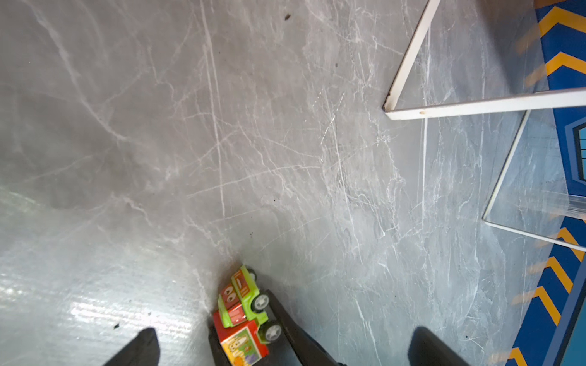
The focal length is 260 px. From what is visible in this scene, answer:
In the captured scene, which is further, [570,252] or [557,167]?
[570,252]

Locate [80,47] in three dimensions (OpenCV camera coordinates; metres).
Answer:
(-0.094, -0.055, 0.114)

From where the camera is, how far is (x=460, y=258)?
1.227 ft

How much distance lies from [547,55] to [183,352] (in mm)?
648

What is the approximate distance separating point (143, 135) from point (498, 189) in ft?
1.541

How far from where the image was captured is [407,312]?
31.6 cm

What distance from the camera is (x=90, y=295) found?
5.12 inches

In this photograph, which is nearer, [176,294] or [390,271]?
[176,294]

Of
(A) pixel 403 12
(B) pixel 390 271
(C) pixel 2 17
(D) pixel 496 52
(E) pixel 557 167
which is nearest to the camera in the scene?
(C) pixel 2 17

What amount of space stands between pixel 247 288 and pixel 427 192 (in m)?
0.230

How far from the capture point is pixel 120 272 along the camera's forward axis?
0.136m

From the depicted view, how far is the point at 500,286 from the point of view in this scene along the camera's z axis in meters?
0.498

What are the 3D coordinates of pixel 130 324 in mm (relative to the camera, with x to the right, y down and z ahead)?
(-93, 76, 143)

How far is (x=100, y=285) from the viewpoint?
5.18 inches

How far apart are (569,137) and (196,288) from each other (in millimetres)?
779

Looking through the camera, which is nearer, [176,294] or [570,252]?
[176,294]

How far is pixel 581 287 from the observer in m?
0.658

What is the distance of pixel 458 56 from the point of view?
0.926 ft

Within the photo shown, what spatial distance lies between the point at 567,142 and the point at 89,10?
832 millimetres

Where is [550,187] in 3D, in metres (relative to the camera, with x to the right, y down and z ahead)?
(0.546, 0.010, 0.566)

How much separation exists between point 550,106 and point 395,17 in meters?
0.127

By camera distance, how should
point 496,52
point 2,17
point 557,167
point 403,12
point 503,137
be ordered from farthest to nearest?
point 557,167
point 503,137
point 496,52
point 403,12
point 2,17

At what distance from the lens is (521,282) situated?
57.3 centimetres
